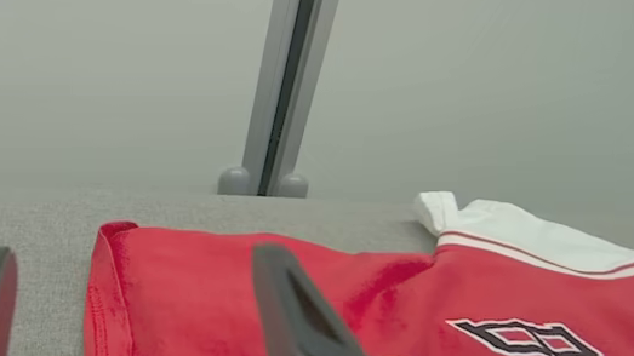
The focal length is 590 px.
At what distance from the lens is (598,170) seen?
3.025 ft

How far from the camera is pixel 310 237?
40.1cm

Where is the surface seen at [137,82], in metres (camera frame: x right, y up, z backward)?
(-0.211, 0.117, -0.692)

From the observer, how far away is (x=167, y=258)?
295mm

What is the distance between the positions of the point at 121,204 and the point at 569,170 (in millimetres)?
690

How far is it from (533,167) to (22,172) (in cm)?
68.0

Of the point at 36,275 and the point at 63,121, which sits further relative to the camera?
the point at 63,121

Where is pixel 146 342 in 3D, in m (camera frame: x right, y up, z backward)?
(-0.073, -0.072, -0.248)

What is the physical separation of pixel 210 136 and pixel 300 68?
0.446 feet

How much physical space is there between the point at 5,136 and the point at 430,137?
0.542 metres

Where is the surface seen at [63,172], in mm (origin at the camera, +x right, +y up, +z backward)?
(-318, 11, -710)

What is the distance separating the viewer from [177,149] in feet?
2.447

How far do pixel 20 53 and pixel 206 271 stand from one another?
484mm

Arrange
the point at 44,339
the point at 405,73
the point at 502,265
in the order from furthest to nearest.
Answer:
the point at 405,73 > the point at 502,265 > the point at 44,339

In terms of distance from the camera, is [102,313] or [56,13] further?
[56,13]

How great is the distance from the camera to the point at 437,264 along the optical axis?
336 mm

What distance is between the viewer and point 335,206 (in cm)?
46.2

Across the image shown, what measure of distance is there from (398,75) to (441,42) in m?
0.060

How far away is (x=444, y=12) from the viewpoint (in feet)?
2.480

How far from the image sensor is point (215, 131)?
751 millimetres

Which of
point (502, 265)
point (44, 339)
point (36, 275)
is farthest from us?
point (502, 265)

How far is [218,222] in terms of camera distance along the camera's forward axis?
0.400 m

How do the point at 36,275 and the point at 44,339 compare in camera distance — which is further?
the point at 36,275
